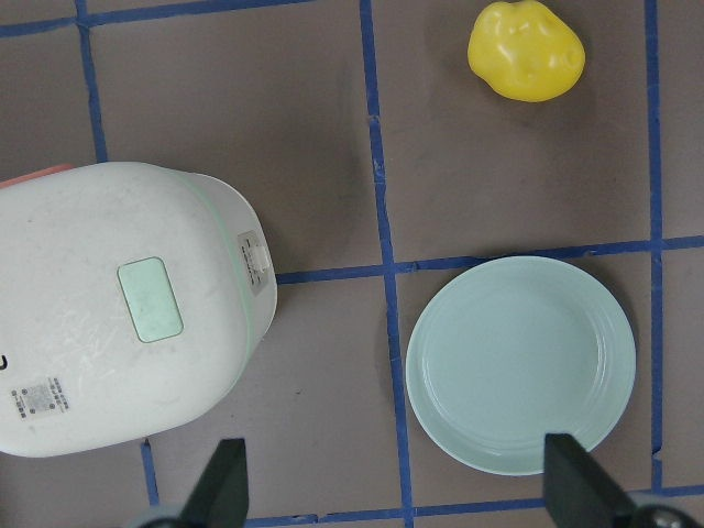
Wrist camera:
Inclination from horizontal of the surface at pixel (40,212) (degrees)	11°
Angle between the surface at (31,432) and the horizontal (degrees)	10°
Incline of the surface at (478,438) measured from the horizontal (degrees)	16°
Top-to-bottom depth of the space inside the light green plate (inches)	0.6 inches
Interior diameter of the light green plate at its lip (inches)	7.4 inches
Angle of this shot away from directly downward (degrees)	9°
